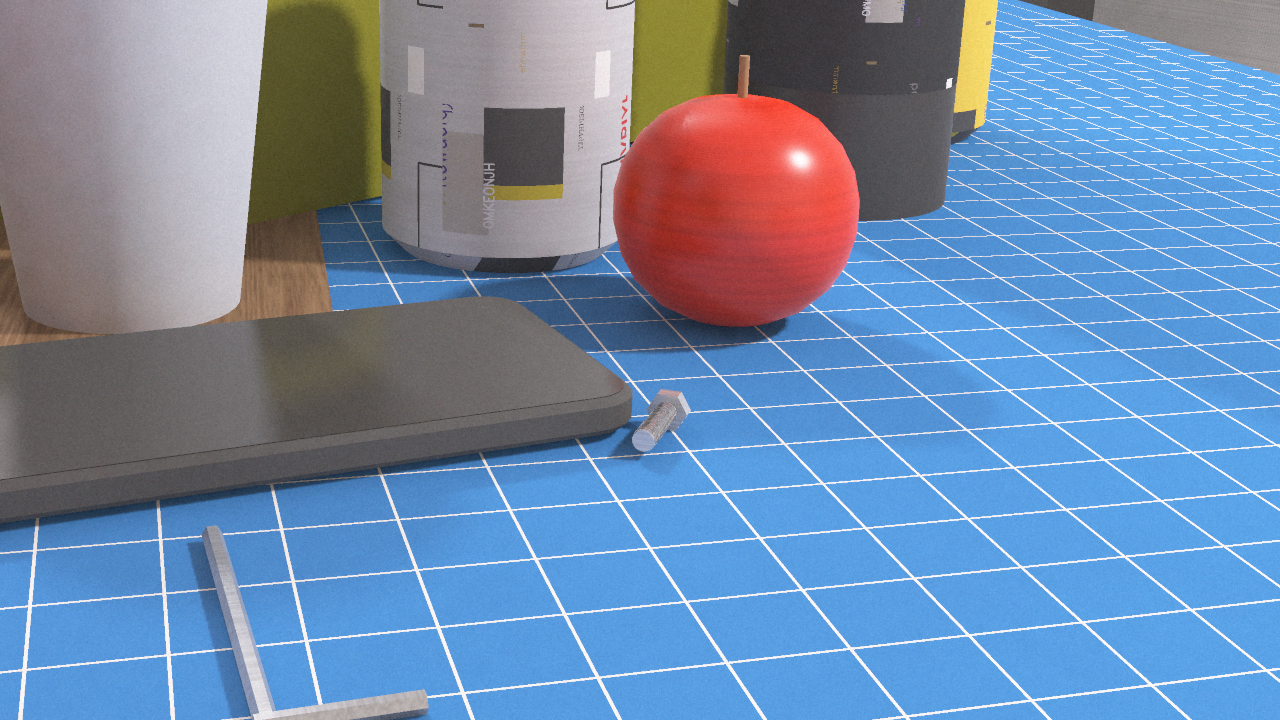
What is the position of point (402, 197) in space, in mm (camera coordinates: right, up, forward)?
(-65, 45, 467)

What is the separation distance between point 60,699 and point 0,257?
236 millimetres

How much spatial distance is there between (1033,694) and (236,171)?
9.18 inches

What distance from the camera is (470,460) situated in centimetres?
34.3

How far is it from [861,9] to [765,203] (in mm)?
141

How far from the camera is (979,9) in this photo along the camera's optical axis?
0.634m

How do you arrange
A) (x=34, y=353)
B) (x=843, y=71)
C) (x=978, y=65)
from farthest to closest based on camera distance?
(x=978, y=65)
(x=843, y=71)
(x=34, y=353)

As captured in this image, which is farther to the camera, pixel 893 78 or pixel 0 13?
pixel 893 78

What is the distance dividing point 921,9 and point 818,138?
12.9 centimetres

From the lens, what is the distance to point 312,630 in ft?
0.899

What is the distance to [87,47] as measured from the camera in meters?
0.371

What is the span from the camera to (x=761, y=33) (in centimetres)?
53.0

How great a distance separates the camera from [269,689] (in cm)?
25.3

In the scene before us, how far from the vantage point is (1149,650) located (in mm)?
279

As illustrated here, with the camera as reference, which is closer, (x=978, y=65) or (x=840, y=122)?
(x=840, y=122)

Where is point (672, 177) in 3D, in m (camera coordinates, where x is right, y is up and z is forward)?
(0.008, 0.043, 0.403)

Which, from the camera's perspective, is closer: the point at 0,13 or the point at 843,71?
the point at 0,13

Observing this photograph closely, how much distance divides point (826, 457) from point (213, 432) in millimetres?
123

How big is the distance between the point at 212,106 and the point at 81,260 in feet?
0.154

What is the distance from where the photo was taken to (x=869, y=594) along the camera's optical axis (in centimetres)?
29.4

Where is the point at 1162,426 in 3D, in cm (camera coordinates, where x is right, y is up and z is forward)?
(11.5, -1.5, 37.6)

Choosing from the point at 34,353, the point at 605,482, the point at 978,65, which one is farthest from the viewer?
the point at 978,65

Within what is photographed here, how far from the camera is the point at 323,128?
1.680 feet
